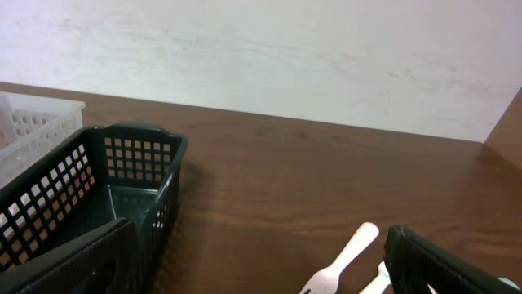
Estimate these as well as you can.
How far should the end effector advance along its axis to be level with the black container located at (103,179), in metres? About 0.219 metres.
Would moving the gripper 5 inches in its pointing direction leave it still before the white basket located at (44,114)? Yes
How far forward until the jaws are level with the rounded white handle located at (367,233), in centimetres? Roughly 19.0 centimetres.
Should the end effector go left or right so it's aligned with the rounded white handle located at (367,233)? Easy: right.
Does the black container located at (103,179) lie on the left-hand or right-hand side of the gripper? For the black container located at (103,179), it's left.
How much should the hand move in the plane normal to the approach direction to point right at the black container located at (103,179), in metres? You'd move 0.202 metres to the left and 0.110 metres down.
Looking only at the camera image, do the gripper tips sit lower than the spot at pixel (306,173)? Yes.
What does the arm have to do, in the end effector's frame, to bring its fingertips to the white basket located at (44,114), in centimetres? In gripper coordinates, the offset from the fingertips to the white basket located at (44,114) is 29.3 centimetres to the left, 3.8 centimetres down and 26.8 centimetres forward.
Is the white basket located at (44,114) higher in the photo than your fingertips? Yes.
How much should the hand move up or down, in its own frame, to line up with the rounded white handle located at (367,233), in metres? It's 0.171 metres down.
